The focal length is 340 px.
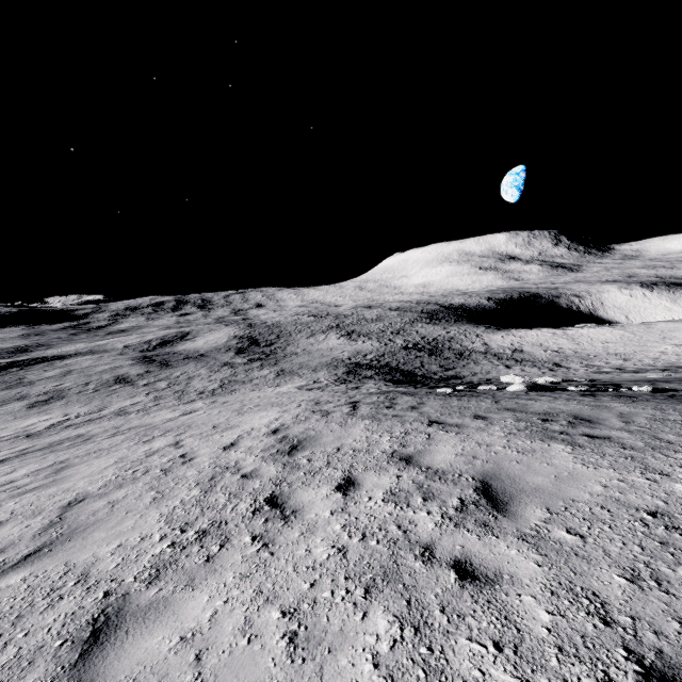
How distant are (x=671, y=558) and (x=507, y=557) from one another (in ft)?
3.91

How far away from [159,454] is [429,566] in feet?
25.8

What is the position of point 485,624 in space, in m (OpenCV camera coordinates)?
(0.98, 1.92, 2.31)

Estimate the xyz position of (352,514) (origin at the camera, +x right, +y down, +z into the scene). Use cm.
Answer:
(13, 207, 409)

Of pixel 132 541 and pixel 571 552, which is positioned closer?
pixel 571 552

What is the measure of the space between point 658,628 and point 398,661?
5.31 feet

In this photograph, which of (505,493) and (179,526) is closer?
(505,493)

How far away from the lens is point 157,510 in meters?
5.10

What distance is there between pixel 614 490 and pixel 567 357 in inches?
1506

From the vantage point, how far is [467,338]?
53156mm

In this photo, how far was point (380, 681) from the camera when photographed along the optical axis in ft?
6.73

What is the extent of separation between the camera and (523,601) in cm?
244

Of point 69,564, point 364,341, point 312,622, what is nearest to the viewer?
point 312,622

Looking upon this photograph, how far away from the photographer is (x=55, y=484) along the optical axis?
7.51 meters

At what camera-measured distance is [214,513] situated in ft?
15.5

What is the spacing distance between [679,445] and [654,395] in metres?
5.89

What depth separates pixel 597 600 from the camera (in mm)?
2361

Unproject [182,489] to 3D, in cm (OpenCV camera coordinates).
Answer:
(-269, 252, 579)

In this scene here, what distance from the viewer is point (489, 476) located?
446 cm

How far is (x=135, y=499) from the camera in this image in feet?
18.7

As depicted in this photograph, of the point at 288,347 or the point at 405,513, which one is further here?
the point at 288,347

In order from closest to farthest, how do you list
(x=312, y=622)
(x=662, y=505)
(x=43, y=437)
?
(x=312, y=622)
(x=662, y=505)
(x=43, y=437)

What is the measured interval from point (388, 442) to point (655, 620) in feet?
14.8
